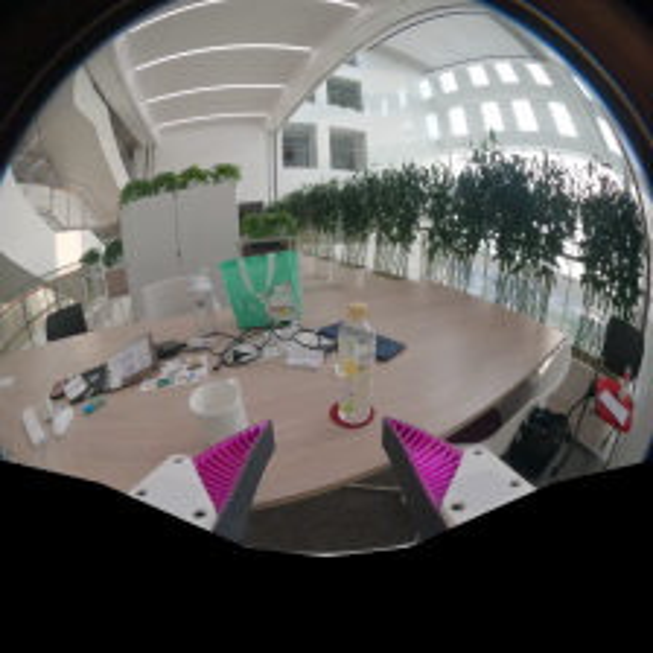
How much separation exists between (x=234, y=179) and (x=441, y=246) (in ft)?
8.64

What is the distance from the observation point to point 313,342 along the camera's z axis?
29.98 inches

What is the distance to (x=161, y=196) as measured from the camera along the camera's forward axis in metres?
2.26

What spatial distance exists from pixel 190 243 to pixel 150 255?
55.8cm

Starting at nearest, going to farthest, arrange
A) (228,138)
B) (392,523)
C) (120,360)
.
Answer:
(120,360) → (392,523) → (228,138)

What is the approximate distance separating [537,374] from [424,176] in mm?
2707

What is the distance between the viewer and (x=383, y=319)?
3.080ft

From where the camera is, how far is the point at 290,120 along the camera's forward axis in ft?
22.50

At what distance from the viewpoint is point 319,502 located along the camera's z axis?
938 millimetres

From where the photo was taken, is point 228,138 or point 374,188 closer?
point 374,188

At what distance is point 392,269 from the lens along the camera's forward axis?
3341 millimetres

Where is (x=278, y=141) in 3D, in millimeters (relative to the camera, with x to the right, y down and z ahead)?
(-1759, -6683, 7369)

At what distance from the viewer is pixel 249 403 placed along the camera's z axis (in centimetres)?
51.0

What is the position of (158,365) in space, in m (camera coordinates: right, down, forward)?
(-0.475, 0.115, 0.602)

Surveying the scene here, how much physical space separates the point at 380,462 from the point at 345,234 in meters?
3.98

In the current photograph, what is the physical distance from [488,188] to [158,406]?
8.450ft

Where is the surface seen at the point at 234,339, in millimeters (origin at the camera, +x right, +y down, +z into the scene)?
(-300, 47, 794)

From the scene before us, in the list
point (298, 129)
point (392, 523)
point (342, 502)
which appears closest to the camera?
point (392, 523)

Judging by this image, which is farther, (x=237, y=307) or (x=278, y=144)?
(x=278, y=144)

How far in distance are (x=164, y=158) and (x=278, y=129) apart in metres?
4.28

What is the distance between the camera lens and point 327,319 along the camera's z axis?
3.126 ft

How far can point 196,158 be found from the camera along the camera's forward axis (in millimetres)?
6600

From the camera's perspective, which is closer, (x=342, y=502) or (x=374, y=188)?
(x=342, y=502)
